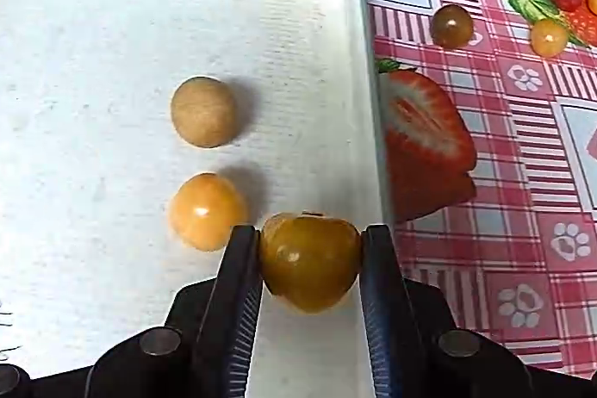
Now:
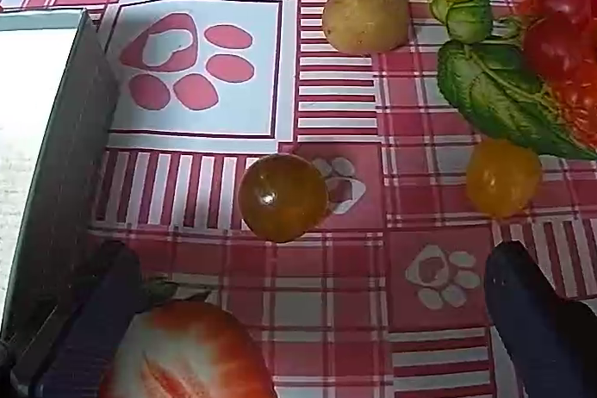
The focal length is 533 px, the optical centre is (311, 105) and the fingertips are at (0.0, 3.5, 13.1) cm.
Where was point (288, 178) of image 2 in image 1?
[459, 15]
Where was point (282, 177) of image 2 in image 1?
[457, 13]
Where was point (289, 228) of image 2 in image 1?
[457, 41]
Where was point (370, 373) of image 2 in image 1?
[501, 110]
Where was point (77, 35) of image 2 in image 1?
out of view
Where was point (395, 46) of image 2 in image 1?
out of view
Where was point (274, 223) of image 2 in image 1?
[449, 38]
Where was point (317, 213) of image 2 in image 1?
[470, 34]
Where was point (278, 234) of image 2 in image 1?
[449, 45]
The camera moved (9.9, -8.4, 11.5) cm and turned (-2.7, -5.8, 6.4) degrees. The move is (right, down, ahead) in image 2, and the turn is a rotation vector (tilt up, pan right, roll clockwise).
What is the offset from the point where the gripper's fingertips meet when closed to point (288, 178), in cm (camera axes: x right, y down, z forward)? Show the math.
Match in image 1: (459, 15)
Lens distortion: small
With the camera's turn undone = (459, 15) rotated by (2.7, 5.8, -6.4) degrees = (508, -34)
Parallax in x = 508 − 288 = 220 px
Pixels from centre = 508 − 311 = 197 px
Depth = (focal length × move right − pixels from centre × move ahead) ÷ parallax = (533 × 9.9 − 197 × 11.5) ÷ 220 = (5276.7 − 2265.5) ÷ 220 = 3011.2 ÷ 220 = 13.7 cm
Right of the camera = (x − centre x) × depth ÷ focal length = (288 − 311) × 13.7 ÷ 533 = -0.6 cm
Down from the camera = (y − centre y) × depth ÷ focal length = (178 − 105) × 13.7 ÷ 533 = 1.9 cm
From the fingertips = (right, down, depth) − fingertips = (-0.6, 1.9, 13.7) − (0.0, 3.5, 13.1) = (-0.6, -1.6, 0.6) cm
Is that point where the fingertips would close? maybe
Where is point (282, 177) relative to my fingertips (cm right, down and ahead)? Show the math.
Match in image 1: (457, 13)
Lens distortion: small
With the camera's turn undone = (457, 13) rotated by (2.7, 5.8, -6.4) degrees = (505, -36)
Parallax in x = 505 − 282 = 223 px
Pixels from centre = 505 − 311 = 194 px
Depth = (focal length × move right − pixels from centre × move ahead) ÷ parallax = (533 × 9.9 − 194 × 11.5) ÷ 223 = (5276.7 − 2231) ÷ 223 = 3045.7 ÷ 223 = 13.7 cm
Right of the camera = (x − centre x) × depth ÷ focal length = (282 − 311) × 13.7 ÷ 533 = -0.7 cm
Down from the camera = (y − centre y) × depth ÷ focal length = (177 − 105) × 13.7 ÷ 533 = 1.9 cm
From the fingertips = (right, down, depth) − fingertips = (-0.7, 1.9, 13.7) − (0.0, 3.5, 13.1) = (-0.7, -1.6, 0.6) cm
Is that point where the fingertips would close? maybe
